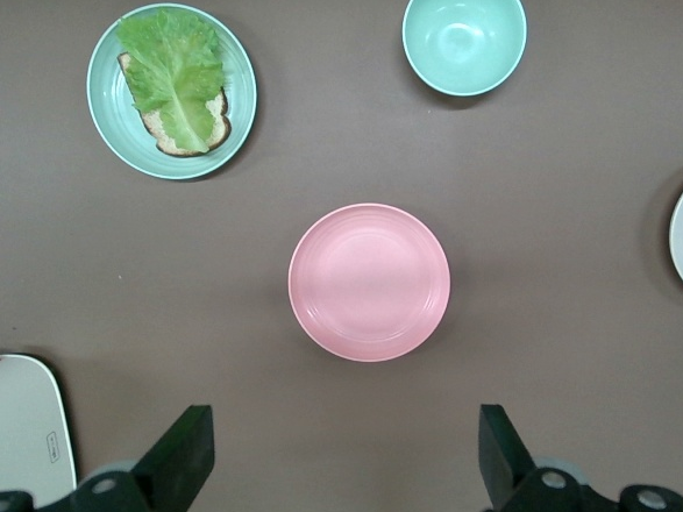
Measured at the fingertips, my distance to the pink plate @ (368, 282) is 411 mm.
